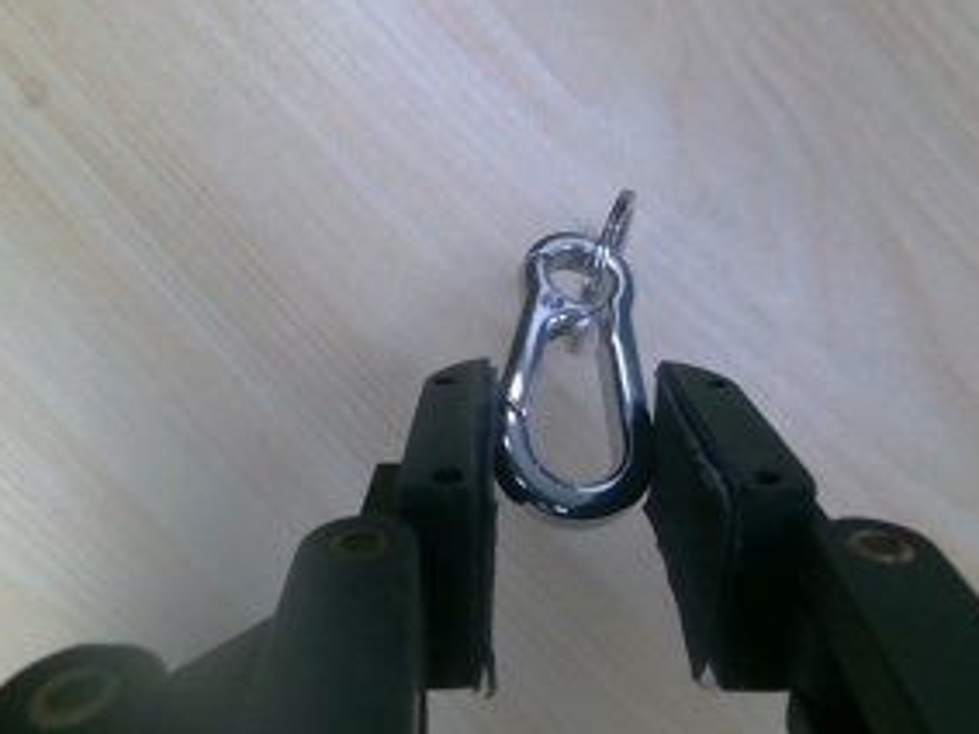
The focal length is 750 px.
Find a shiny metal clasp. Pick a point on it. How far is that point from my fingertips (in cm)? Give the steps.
Where the fingertips would meet: pixel (566, 424), depth: about 11.2 cm
Shiny metal clasp: pixel (555, 316), depth: about 12.5 cm
Forward = object depth - fingertip depth = 12.5 - 11.2 = 1.3 cm
Right of the fingertips: about -0.1 cm
Down from the fingertips: about -1.7 cm
Straight-line distance = sqrt(forward^2 + right^2 + down^2) = sqrt(1.3^2 + (-0.1)^2 + (-1.7)^2) = 2.1 cm
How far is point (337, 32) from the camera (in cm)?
15.2
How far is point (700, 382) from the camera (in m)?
0.099
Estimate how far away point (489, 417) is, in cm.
9.5
